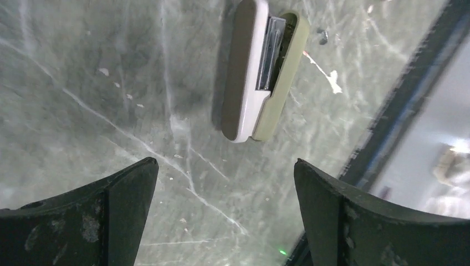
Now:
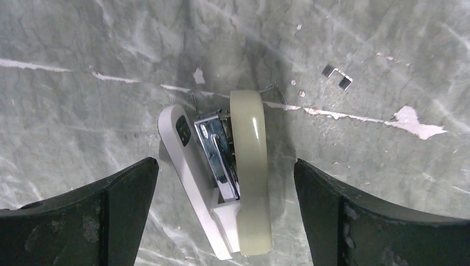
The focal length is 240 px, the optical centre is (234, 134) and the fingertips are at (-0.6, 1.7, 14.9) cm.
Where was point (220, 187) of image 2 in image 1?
[261, 76]
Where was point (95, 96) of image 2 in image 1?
out of view
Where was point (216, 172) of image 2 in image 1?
[264, 62]
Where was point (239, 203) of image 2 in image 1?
[269, 94]
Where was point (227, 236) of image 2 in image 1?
[251, 120]
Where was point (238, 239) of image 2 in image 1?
[255, 122]
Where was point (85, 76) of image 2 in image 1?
out of view
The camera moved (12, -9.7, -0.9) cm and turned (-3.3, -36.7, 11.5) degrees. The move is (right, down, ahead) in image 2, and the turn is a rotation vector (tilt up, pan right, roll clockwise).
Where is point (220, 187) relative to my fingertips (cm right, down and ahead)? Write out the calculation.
In image 1: (261, 76)
Lens distortion: small
Corrected for the turn = (261, 76) rotated by (3.3, 36.7, -11.5) degrees = (438, 13)
Parallax in x = 438 − 220 = 218 px
Pixels from centre = 438 − 234 = 204 px
Depth = (focal length × move right − pixels from centre × move ahead) / parallax = (240 × 12 − 204 × (-0.9)) / 218 = (2880 − (-183.6)) / 218 = 3063.6 / 218 = 14.1 cm
Right of the camera = (x − centre x) × depth / focal length = (220 − 234) × 14.1 / 240 = -0.8 cm
Down from the camera = (y − centre y) × depth / focal length = (187 − 134) × 14.1 / 240 = 3.1 cm
Offset = (right, down, depth) − fingertips = (-0.8, 3.1, 14.1) − (-0.6, 1.7, 14.9) = (-0.2, 1.4, -0.8) cm
If I closed now, would that point be between the fingertips? yes
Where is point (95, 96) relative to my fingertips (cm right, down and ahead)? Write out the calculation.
In image 1: out of view, so can't triangulate
Depth by eye ≈ 14.4 cm
Right of the camera = (x − centre x) × depth / focal length = (95 − 234) × 14.4 / 240 = -8.3 cm
Down from the camera = (y − centre y) × depth / focal length = (96 − 134) × 14.4 / 240 = -2.3 cm
Offset = (right, down, depth) − fingertips = (-8.3, -2.3, 14.4) − (-0.6, 1.7, 14.9) = (-7.7, -4.0, -0.5) cm
If I closed now, would that point be between the fingertips? no
